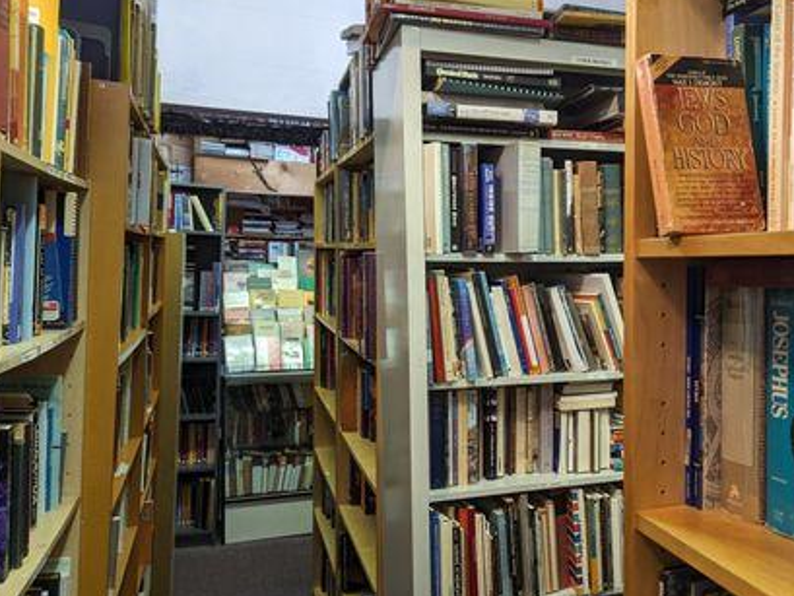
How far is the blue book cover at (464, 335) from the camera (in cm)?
176.4
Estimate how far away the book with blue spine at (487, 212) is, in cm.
179.7
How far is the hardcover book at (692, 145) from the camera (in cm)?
83.8
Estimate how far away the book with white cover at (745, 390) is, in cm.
88.6
